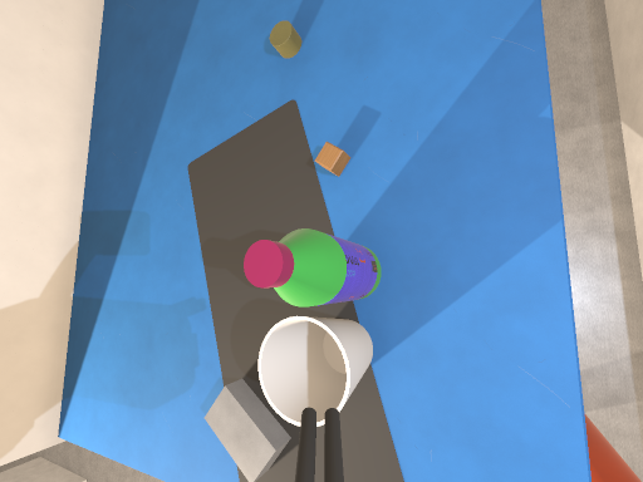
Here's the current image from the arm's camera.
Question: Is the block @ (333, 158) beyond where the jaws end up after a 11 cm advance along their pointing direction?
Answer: Yes.

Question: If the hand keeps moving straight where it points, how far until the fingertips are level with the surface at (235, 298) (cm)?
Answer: Approx. 30.2 cm.

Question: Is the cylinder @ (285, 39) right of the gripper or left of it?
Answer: Should be left.

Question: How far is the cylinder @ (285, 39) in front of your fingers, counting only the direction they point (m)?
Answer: 0.335 m in the pointing direction.

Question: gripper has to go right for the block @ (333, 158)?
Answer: Yes.

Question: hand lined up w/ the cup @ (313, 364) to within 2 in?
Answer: No.

